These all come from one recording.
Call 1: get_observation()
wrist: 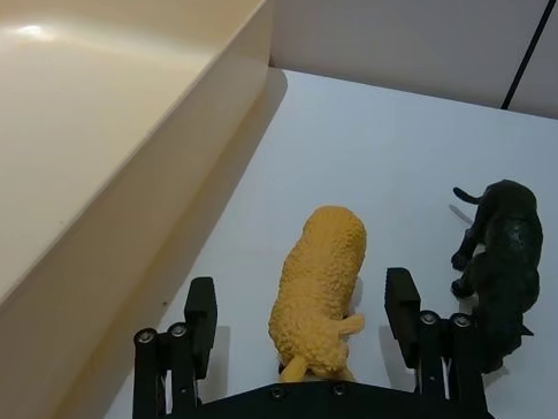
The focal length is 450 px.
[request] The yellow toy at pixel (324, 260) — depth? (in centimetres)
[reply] Roughly 17.4 cm
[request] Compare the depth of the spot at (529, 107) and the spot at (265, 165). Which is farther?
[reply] The spot at (529, 107)
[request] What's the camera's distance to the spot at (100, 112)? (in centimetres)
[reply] Roughly 30.9 cm
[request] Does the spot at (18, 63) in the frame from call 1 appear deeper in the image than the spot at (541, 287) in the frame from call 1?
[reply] Yes
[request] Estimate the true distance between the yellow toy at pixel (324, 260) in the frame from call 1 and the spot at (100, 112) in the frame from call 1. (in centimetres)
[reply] Roughly 21.2 cm
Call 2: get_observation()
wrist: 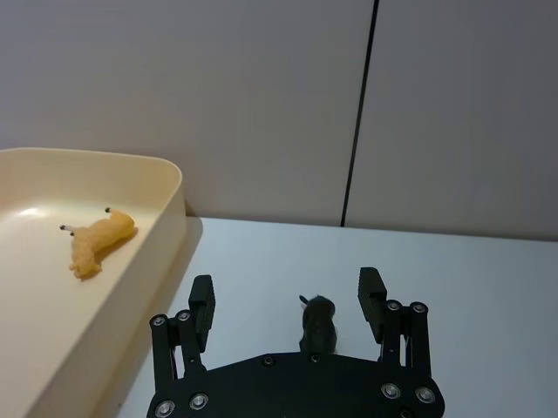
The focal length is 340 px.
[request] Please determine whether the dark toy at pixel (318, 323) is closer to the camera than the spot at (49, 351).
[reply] Yes
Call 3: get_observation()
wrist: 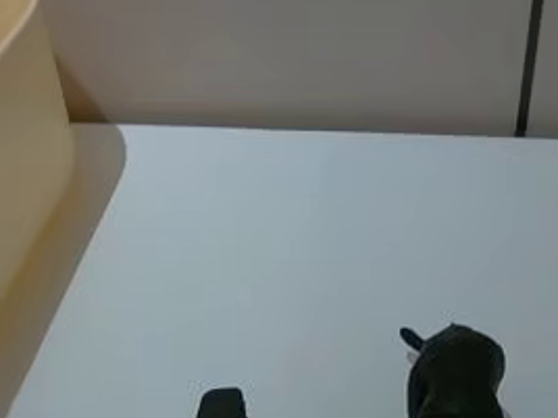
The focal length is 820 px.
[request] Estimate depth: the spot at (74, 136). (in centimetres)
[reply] Roughly 36.2 cm
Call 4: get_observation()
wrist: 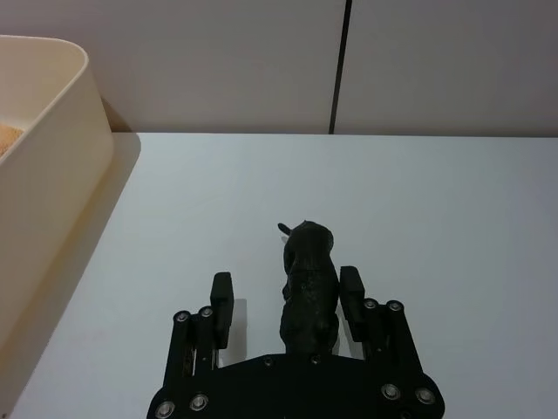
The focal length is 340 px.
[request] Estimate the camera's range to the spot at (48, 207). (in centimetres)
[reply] Roughly 19.3 cm
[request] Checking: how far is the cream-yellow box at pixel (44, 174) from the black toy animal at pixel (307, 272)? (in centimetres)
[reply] Roughly 15.3 cm
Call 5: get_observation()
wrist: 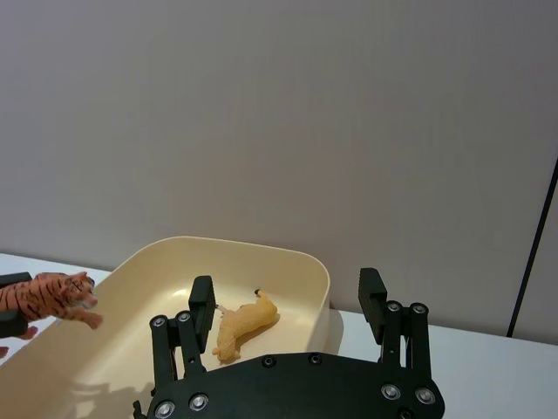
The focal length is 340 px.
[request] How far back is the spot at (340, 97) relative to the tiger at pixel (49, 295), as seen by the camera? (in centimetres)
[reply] Roughly 4.4 cm
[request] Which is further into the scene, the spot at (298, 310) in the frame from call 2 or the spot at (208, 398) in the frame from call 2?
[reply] The spot at (298, 310) in the frame from call 2
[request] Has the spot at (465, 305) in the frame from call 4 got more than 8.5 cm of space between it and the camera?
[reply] Yes
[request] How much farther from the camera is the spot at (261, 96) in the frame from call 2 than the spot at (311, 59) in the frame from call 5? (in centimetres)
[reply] 6.1 cm
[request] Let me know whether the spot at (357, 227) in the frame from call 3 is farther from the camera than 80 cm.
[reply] No
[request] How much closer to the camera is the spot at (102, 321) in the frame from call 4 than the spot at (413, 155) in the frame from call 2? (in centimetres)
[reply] 17.3 cm
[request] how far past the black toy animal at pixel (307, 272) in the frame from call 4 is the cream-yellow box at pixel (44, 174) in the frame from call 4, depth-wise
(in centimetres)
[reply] Roughly 2.9 cm
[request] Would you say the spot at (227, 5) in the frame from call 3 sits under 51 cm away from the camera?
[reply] Yes
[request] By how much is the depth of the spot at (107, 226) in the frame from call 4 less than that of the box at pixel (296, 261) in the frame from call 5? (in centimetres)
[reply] 14.6 cm
